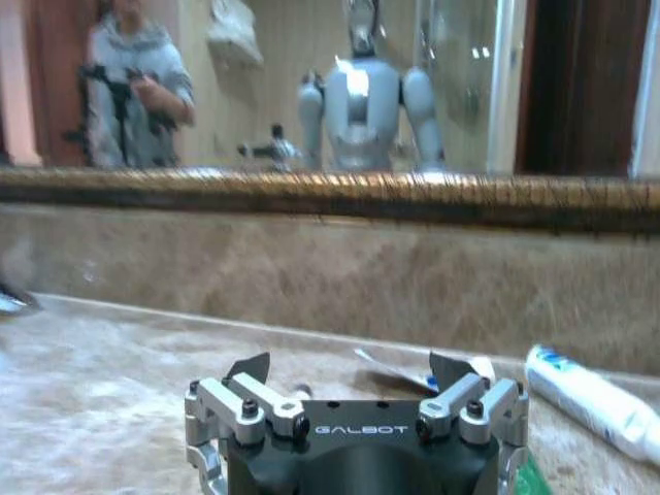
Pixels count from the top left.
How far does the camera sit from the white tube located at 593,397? About 30.7cm.
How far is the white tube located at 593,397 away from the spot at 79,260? About 73.7cm.
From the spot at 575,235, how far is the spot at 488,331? About 13.4cm.
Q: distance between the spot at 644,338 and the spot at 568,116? About 92.3cm.
